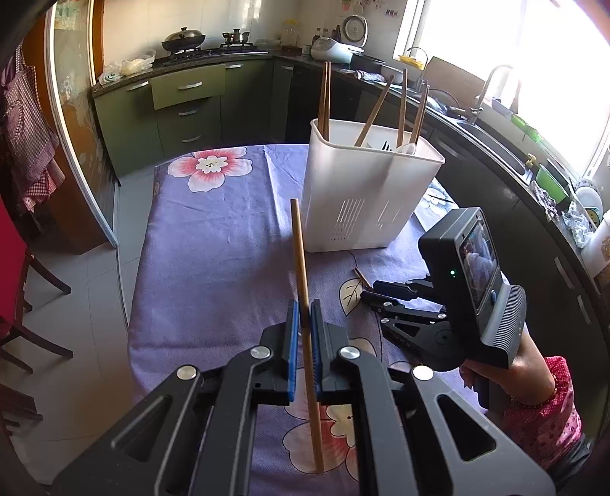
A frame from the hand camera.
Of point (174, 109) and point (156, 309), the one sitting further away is point (174, 109).
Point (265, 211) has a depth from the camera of 0.342 metres.
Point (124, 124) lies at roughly 1.023 metres from the camera.
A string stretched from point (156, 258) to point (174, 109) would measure 1.464 metres.
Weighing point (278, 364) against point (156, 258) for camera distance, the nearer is point (278, 364).
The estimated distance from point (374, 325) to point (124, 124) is 1.718 metres.
